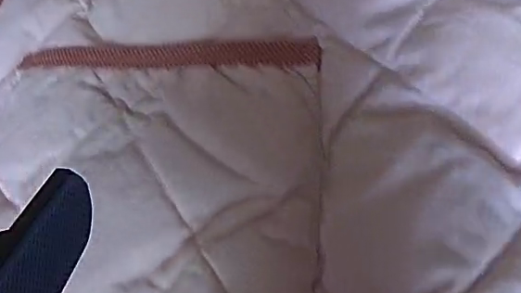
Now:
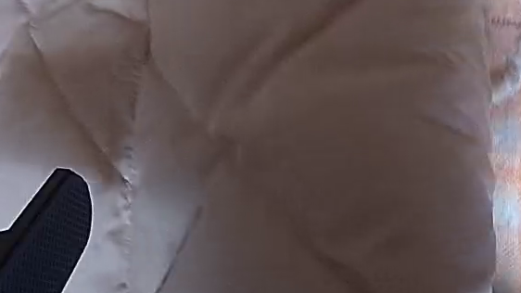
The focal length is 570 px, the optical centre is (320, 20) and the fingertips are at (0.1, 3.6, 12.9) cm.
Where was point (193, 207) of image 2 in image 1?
out of view
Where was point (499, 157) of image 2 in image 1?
out of view
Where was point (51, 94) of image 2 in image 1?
out of view
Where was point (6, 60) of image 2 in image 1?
[172, 272]
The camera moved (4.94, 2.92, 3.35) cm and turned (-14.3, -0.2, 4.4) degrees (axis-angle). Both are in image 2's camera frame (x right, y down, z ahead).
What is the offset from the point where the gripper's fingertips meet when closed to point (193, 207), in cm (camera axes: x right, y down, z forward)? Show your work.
Same point in image 1: out of view, so can't triangulate
Depth ≈ 11.8 cm
Right of the camera ≈ -2.8 cm
Down from the camera ≈ 4.1 cm
Offset = (right, down, depth) - fingertips = (-2.8, 4.1, 11.8) - (0.1, 3.6, 12.9) = (-2.9, 0.5, -1.1) cm
Is that point where the fingertips would close? maybe
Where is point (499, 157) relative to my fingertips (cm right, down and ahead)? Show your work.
Same point in image 1: out of view, so can't triangulate
Depth ≈ 14.2 cm
Right of the camera ≈ 4.7 cm
Down from the camera ≈ 3.6 cm
Offset = (right, down, depth) - fingertips = (4.7, 3.6, 14.2) - (0.1, 3.6, 12.9) = (4.6, 0.0, 1.3) cm
Is that point where the fingertips would close? maybe
